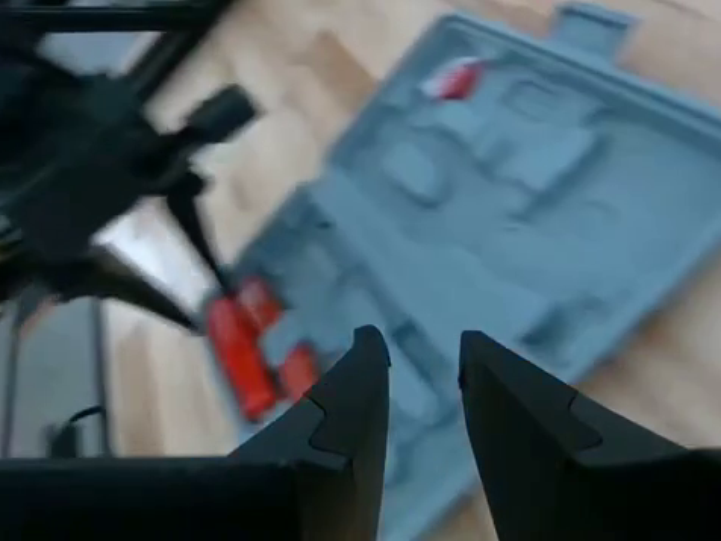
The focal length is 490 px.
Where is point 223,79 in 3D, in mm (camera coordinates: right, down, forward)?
(-137, -192, 498)

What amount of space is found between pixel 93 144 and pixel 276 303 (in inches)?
5.67

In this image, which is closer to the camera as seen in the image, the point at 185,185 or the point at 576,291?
the point at 576,291

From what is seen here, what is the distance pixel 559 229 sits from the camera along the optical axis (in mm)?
214

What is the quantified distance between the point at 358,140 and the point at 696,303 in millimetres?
202

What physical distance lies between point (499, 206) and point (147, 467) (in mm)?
222

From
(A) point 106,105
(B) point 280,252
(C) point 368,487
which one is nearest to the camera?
(C) point 368,487

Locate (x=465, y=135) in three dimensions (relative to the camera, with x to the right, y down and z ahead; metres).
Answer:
(0.056, -0.071, 0.258)

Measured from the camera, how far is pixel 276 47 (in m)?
0.46

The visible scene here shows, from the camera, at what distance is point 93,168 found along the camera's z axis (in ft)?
0.61

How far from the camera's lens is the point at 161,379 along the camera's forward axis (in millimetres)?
368

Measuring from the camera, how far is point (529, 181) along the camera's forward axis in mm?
230

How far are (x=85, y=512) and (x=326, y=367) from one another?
0.740 ft

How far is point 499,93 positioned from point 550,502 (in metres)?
0.24

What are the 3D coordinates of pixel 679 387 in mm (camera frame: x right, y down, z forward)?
(117, 43, 174)

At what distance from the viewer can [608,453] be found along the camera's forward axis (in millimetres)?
57

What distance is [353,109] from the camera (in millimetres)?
353

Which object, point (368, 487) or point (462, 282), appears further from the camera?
point (462, 282)

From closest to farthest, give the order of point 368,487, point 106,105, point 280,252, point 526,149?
point 368,487 → point 106,105 → point 526,149 → point 280,252

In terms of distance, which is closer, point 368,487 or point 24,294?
point 368,487

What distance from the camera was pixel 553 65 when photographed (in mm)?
236

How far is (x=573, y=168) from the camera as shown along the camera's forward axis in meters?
0.22

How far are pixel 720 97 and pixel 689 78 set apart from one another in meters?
0.02
